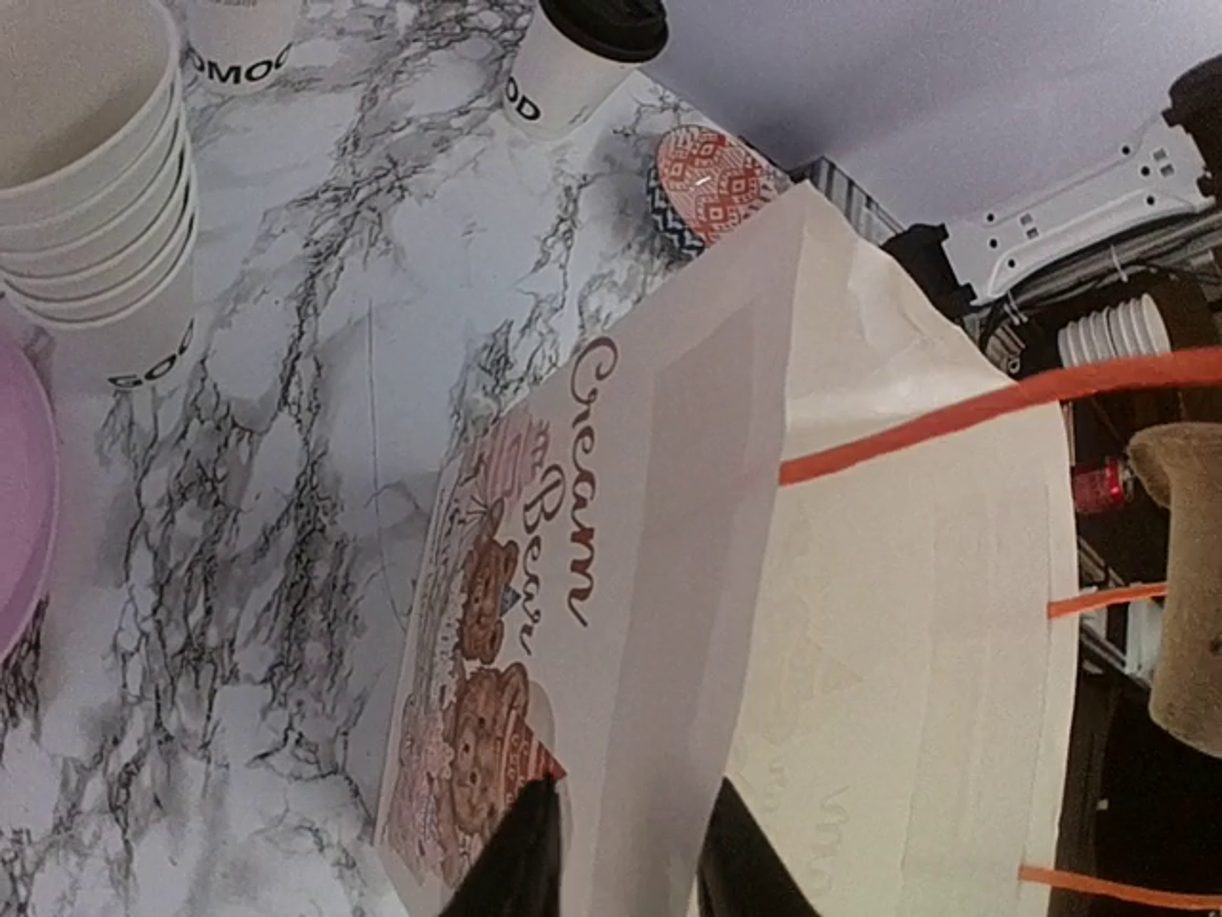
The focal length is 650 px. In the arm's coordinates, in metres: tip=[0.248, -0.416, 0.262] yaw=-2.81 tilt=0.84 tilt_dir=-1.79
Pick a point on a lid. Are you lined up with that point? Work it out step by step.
Lid: at (621, 29)
Spot straight below the gripper: (383, 688)
Error right in the image ≈ 0.073 m
Error up in the image ≈ 0.369 m
Image right, in the arm's axes = (cos(yaw), sin(yaw)) = (cos(-2.81), sin(-2.81)) = (-0.946, -0.326)
Image up, in the arm's axes = (-sin(yaw), cos(yaw)) = (0.326, -0.946)
Move = error right × image right + error up × image up = 0.073 × (-0.946, -0.326) + 0.369 × (0.326, -0.946) = (0.051, -0.373) m
Target = tip + move = (0.248, -0.416) + (0.051, -0.373) = (0.299, -0.789) m
Length of the move = √(0.051² + (-0.373)²) = 0.376 m
Lined up (within 0.02 m)? 0.376 ≥ 0.02, so no
